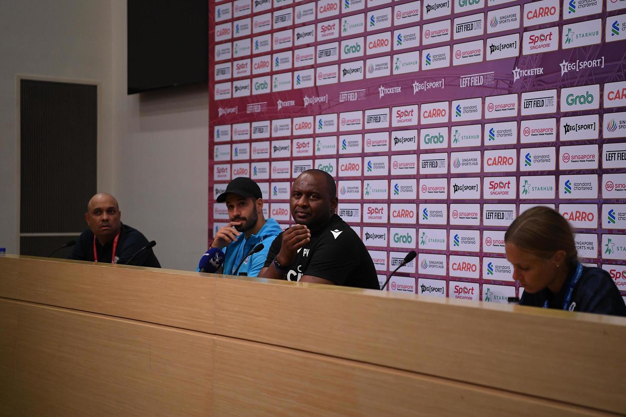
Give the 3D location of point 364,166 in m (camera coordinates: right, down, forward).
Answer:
(0.33, -0.26, 3.81)

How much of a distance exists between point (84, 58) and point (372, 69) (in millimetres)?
3381

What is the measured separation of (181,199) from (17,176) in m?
1.53

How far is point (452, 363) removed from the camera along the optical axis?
4.29 ft

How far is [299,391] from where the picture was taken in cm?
157

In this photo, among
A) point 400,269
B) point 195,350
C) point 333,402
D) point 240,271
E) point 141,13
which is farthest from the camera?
point 141,13

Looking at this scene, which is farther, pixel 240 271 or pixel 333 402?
pixel 240 271

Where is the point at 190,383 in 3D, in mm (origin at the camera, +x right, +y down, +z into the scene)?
(-376, 536, 1845)

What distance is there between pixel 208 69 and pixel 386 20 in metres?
1.72

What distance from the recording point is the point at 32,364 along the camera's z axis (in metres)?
2.41

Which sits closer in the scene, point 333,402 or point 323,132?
point 333,402

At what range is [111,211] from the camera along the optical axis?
3715 mm

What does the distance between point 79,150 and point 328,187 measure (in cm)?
394

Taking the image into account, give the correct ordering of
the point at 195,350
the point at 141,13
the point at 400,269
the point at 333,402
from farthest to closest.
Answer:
the point at 141,13 > the point at 400,269 > the point at 195,350 > the point at 333,402

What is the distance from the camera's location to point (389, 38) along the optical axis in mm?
3680

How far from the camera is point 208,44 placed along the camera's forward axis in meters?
4.87

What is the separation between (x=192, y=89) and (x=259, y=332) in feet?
12.7

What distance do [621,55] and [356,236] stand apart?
154 cm

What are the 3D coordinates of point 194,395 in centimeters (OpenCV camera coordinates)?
(-36, 57, 183)

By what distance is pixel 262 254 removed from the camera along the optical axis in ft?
9.77

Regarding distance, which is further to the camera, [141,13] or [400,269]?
[141,13]

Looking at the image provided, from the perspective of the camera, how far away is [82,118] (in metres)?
5.84

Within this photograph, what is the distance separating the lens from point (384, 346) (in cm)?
142
